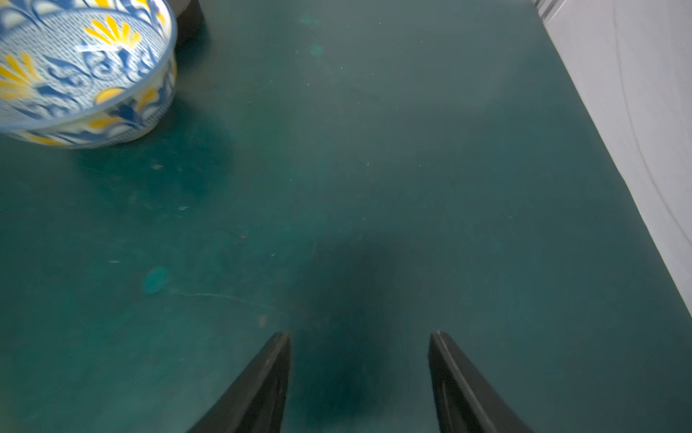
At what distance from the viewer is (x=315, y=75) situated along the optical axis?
0.24 m

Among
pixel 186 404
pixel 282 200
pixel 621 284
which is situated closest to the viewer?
pixel 186 404

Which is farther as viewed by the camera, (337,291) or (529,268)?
(529,268)

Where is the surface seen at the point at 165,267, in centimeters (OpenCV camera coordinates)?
(-11.6, 3.2, 15.5)

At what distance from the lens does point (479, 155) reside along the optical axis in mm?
241

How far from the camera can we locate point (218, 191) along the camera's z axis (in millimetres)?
181

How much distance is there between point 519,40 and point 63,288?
21.37 inches

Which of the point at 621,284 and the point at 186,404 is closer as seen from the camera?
the point at 186,404

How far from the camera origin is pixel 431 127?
0.24 m

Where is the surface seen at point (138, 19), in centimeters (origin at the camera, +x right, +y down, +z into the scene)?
(-15.9, -13.8, 18.5)

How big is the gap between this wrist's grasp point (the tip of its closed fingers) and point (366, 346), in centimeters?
6.8

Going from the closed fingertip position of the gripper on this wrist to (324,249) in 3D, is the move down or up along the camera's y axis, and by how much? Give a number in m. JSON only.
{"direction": "up", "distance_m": 0.027}

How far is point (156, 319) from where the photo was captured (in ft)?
0.47

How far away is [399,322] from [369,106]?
18.5cm

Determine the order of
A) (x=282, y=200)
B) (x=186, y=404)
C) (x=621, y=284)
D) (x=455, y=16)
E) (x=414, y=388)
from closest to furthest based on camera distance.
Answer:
(x=186, y=404) → (x=414, y=388) → (x=282, y=200) → (x=621, y=284) → (x=455, y=16)

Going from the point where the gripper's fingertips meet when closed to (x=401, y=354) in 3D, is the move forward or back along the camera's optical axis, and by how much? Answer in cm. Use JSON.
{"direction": "forward", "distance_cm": 6.3}

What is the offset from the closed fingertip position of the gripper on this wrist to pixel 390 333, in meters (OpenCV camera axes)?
(0.024, 0.023, 0.067)

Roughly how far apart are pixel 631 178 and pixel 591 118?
4.05 inches

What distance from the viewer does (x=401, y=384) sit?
15.0 cm

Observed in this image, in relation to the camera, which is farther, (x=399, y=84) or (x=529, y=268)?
(x=399, y=84)

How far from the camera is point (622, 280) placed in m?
0.21

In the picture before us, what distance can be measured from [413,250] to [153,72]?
20.4cm

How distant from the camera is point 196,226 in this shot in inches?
6.62

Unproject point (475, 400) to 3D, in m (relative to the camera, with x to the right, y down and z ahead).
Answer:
(0.033, 0.045, 0.063)

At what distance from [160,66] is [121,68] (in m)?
0.08

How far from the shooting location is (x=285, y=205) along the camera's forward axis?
18.5 centimetres
